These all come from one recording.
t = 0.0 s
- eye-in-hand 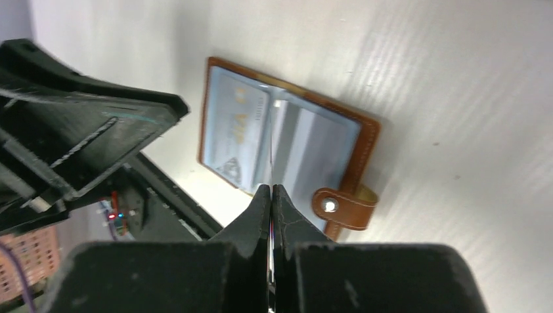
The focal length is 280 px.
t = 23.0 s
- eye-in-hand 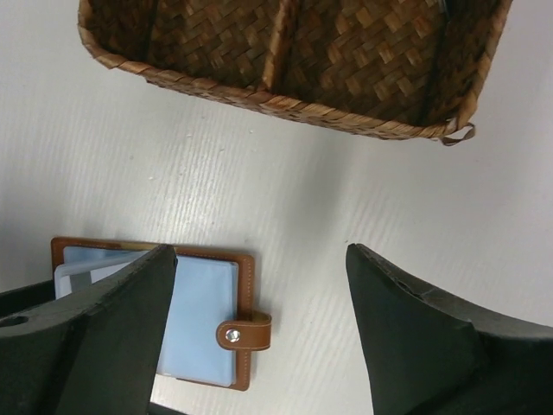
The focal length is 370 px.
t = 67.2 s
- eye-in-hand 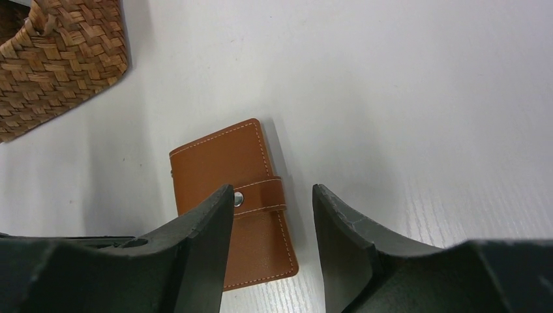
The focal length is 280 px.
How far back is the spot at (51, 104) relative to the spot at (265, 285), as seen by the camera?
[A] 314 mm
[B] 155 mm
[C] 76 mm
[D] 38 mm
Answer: C
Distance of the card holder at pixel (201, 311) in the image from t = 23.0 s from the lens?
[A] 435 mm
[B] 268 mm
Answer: B
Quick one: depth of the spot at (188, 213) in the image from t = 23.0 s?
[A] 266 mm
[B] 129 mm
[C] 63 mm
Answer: A
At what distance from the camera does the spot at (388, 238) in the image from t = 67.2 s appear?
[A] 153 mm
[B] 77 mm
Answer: B
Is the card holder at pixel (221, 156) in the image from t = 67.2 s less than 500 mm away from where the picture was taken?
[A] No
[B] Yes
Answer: B
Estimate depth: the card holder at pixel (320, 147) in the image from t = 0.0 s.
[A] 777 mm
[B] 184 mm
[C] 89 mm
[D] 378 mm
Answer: B
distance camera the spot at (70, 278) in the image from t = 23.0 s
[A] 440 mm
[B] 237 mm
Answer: B
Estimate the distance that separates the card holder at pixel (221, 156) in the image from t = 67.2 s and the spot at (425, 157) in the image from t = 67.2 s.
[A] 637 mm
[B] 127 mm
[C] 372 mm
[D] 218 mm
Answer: B
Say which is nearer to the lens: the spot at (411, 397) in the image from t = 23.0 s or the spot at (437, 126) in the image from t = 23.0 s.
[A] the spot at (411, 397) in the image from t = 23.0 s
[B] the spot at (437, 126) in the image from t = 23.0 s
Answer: A
